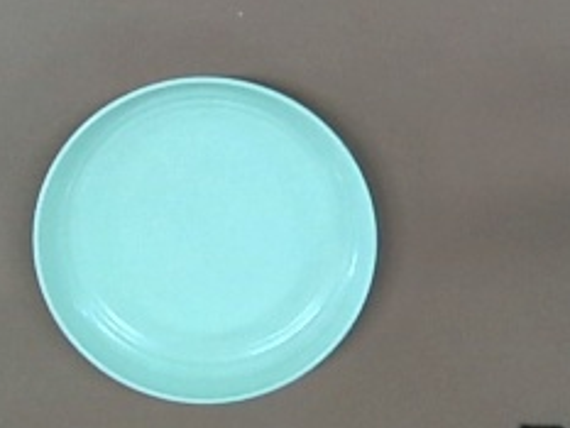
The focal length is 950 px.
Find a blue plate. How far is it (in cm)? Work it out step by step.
Location: (201, 233)
Edges: (35, 240), (375, 240)
Size in pixels = 375 - 35 = 340 px
Physical size: about 19.7 cm
Depth = focal length * physical size / size in pixels = 950 * 19.7 / 340 = 55.0 cm
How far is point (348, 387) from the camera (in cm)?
59.3
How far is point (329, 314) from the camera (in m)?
0.567
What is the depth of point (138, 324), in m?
0.574
